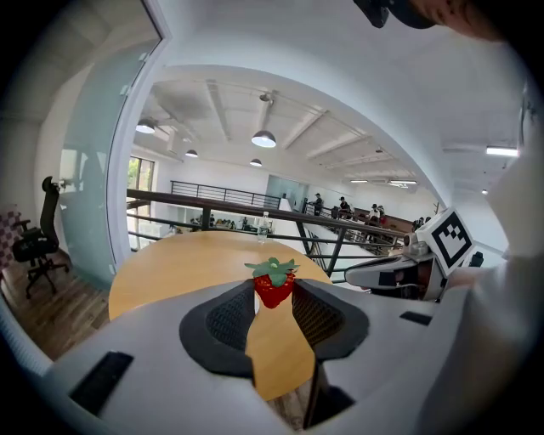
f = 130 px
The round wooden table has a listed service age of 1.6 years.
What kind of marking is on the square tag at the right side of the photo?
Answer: A black-and-white blocky marker pattern
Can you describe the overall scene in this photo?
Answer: A gripper holds a red strawberry with green leaves above a round, light wooden table. Beyond the table is a dark railing overlooking a bright, white-walled open space with hanging lamps and people in the distance. A glass panel and a black office chair are on the left.
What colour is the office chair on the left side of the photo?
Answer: Black
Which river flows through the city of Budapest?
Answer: The Danube
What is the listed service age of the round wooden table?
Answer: 1.6 years
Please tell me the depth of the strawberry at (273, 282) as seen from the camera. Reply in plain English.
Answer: 0.10 m or so.
